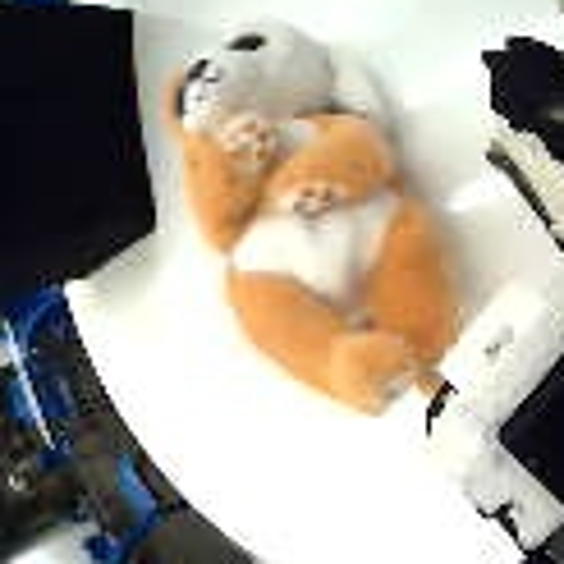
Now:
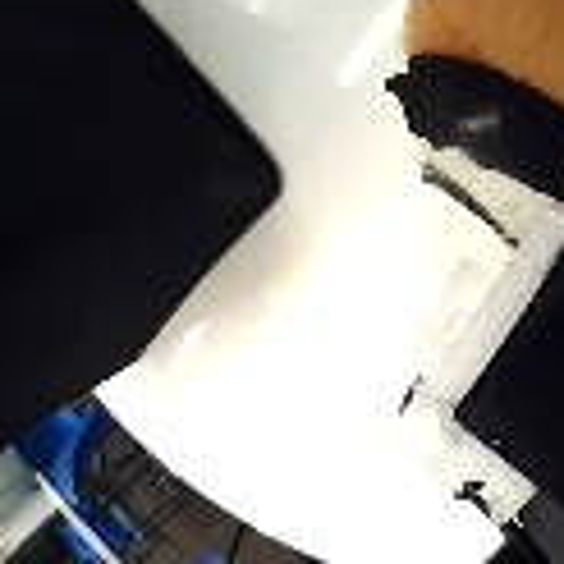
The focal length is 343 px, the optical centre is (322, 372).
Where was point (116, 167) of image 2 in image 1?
[55, 216]
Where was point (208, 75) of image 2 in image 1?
[144, 139]
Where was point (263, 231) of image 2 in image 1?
[147, 242]
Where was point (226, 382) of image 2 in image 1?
[123, 315]
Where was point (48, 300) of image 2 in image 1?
[19, 259]
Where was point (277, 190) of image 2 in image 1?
[152, 226]
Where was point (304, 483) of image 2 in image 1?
[147, 397]
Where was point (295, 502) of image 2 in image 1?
[143, 408]
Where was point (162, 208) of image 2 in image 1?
[73, 235]
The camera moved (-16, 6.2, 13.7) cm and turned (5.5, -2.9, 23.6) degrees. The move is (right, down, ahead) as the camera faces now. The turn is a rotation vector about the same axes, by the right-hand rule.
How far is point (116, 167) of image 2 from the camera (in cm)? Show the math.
Same point in image 1: (55, 216)
Lens distortion: too large to triangulate
Depth ~ 9.9 cm
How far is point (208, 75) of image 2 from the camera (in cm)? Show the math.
Same point in image 1: (144, 139)
Lens distortion: too large to triangulate
Depth ~ 15.7 cm
